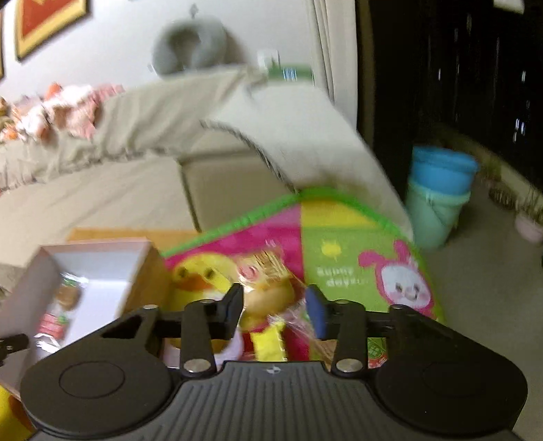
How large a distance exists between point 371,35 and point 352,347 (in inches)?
25.93

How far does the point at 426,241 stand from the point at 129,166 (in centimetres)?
123.2

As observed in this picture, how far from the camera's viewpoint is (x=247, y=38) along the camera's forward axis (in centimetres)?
87.3

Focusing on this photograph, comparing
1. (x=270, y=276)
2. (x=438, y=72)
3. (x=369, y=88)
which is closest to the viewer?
(x=270, y=276)

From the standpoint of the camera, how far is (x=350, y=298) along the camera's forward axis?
247mm

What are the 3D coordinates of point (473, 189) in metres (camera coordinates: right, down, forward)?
(1.449, -0.236, 1.432)

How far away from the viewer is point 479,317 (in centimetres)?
70.4

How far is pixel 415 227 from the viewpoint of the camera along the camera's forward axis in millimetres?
989

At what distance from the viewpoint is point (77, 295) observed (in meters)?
0.256

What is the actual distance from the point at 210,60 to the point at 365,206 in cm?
85.2

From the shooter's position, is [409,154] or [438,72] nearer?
[409,154]

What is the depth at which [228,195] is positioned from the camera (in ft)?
1.090

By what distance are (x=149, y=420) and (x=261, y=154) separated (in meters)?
0.288

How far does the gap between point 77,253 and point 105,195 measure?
0.470 m

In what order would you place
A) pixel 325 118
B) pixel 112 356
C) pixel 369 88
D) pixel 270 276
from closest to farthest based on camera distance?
pixel 112 356
pixel 270 276
pixel 325 118
pixel 369 88

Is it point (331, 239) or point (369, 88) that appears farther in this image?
point (369, 88)

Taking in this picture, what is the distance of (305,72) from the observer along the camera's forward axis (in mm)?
757

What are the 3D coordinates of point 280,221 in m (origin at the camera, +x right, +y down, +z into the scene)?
(0.012, 0.002, 0.344)

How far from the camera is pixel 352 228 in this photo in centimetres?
33.8

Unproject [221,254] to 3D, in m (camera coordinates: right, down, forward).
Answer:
(-0.062, 0.042, 0.316)

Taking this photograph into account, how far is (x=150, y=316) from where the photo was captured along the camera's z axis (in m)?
0.077

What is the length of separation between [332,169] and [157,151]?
0.780 metres

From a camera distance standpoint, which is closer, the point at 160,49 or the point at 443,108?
the point at 160,49
